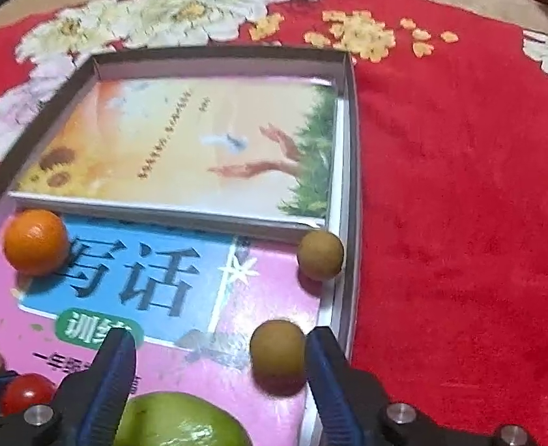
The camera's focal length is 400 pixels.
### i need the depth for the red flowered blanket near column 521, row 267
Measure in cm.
18.6 cm.

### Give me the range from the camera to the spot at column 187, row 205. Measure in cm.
21.3 cm.

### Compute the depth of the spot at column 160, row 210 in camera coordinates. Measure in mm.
210 mm.

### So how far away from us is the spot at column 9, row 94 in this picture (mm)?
323 mm.

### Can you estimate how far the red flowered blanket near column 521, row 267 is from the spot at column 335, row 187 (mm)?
114 mm.

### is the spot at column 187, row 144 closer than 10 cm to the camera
Nope.

